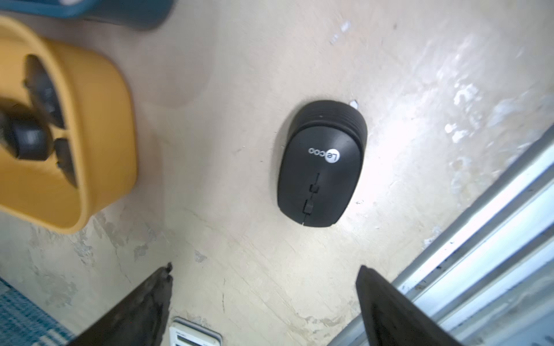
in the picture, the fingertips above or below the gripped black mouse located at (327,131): below
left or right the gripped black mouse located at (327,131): right
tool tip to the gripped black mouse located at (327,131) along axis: 2.4 inches
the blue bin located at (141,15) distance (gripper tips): 7.3 inches
